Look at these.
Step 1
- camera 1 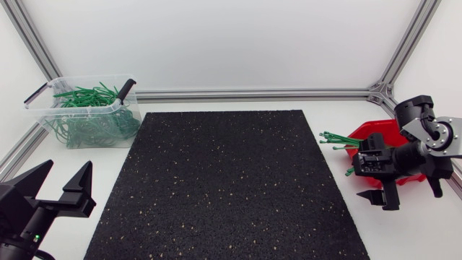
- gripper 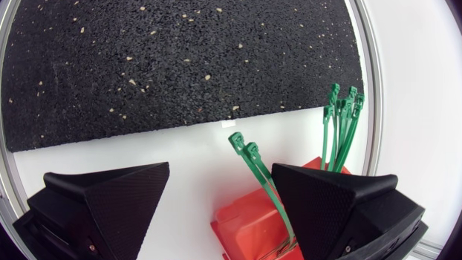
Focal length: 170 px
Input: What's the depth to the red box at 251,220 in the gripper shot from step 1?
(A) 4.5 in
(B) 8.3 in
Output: A
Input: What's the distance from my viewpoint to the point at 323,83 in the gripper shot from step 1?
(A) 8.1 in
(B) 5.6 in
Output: A
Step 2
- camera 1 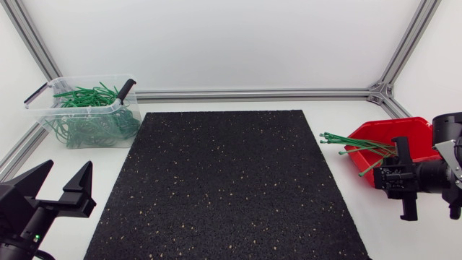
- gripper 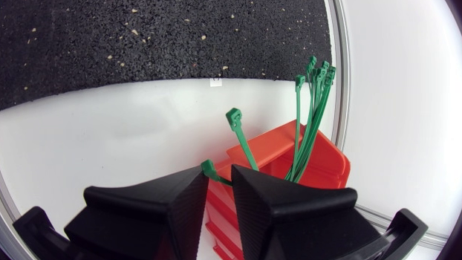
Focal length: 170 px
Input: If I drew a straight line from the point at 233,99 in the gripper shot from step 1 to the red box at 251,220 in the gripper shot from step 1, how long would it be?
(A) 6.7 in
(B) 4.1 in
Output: B
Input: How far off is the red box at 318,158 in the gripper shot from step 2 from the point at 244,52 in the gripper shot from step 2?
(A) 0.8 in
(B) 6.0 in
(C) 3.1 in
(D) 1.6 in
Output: B
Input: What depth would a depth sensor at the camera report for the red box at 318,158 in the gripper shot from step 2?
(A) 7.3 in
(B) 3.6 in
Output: A
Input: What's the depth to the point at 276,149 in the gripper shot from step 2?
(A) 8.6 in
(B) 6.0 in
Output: B
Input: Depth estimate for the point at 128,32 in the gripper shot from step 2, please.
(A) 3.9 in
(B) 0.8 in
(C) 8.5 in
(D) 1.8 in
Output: A
